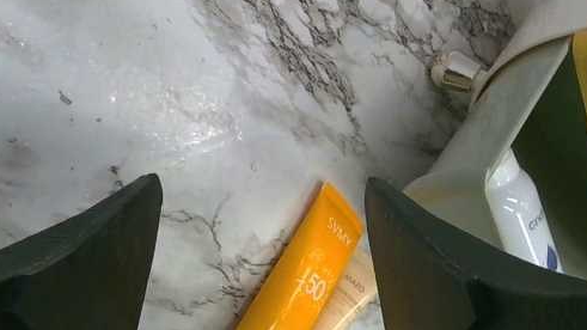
- fingertip distance (the beige tube): 13.6 centimeters.
